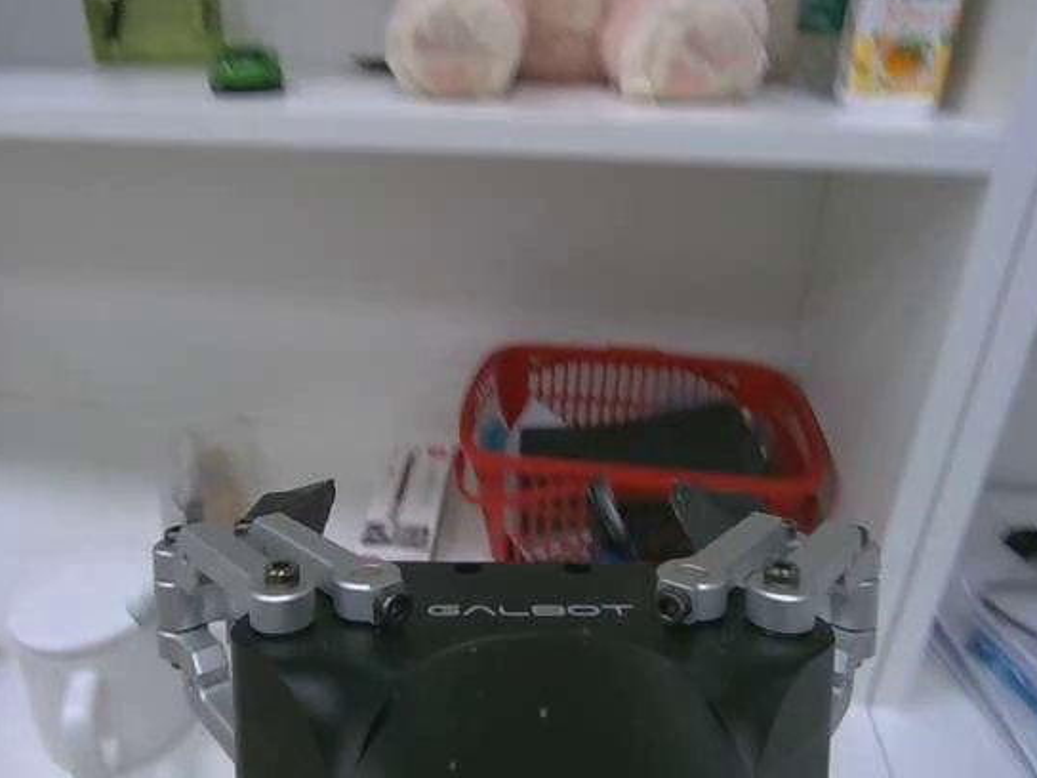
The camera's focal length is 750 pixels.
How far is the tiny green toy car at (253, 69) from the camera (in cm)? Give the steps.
True size ≈ 3.5 cm
Edge pixels: (212, 69), (281, 69)
Apparent size = 281 - 212 = 69 px
Distance from the camera = focal length × true size / apparent size = 750 × 3.5 / 69 = 38.0 cm
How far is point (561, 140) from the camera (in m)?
0.34
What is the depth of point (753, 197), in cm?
56.5
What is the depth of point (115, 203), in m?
0.66
